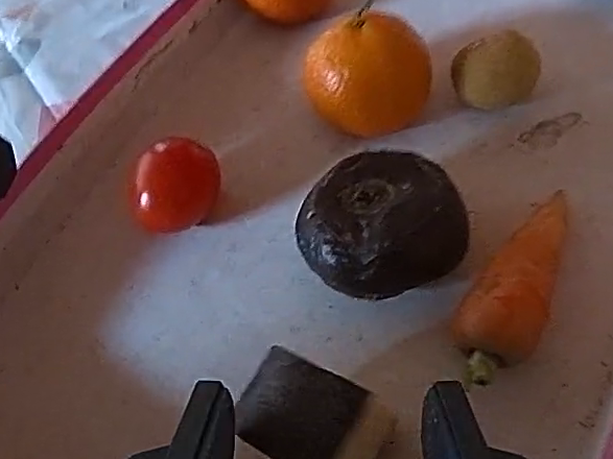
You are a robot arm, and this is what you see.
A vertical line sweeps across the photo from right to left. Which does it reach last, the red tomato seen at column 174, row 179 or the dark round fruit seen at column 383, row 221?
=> the red tomato
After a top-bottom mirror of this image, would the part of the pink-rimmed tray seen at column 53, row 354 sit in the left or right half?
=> left
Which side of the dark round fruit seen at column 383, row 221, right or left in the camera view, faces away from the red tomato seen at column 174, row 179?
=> right
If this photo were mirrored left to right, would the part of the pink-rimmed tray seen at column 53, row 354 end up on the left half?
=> no
